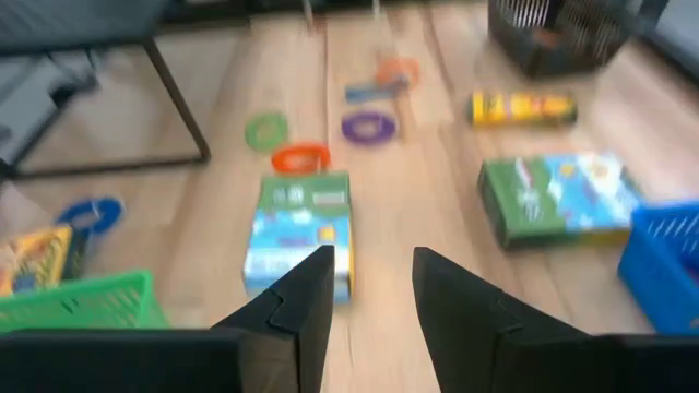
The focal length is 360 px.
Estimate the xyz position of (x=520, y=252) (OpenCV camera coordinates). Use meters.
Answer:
(0.130, 0.040, 0.265)

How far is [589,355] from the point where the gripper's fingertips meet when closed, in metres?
0.071

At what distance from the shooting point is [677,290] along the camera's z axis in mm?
188

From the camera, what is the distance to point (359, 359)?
22.5 centimetres

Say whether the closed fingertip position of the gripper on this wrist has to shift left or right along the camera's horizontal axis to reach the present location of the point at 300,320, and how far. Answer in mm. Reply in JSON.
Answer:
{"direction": "left", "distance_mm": 19}

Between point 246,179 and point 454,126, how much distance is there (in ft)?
0.709

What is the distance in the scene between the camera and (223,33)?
551mm

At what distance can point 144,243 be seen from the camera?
29.9 cm

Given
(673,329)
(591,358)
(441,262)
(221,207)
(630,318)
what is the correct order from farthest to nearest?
(221,207) > (630,318) > (673,329) > (441,262) > (591,358)

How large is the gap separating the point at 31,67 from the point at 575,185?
70.6cm

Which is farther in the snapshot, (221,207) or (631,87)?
(631,87)

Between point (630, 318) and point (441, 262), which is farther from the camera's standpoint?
point (630, 318)

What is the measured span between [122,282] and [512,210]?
0.863 feet

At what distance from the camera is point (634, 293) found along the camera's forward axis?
232mm

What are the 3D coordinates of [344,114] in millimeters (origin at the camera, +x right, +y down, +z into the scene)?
(-3, -94, 391)

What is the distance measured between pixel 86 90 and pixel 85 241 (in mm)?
288

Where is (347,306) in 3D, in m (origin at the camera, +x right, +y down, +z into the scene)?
(0.001, 0.076, 0.249)

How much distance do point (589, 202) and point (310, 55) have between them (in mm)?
378

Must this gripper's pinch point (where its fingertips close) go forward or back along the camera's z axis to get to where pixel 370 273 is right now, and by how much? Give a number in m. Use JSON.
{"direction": "forward", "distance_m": 0.155}

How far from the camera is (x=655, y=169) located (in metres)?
0.305

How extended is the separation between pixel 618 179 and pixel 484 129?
0.125 m

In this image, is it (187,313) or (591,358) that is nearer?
(591,358)

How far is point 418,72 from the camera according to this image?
433 millimetres

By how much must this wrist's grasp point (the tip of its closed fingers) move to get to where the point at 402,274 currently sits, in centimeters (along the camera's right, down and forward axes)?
(3.0, 3.7, 15.2)

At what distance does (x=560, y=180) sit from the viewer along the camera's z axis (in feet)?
0.891

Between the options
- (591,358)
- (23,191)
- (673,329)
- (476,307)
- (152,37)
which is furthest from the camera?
(23,191)

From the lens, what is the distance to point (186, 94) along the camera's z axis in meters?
0.445
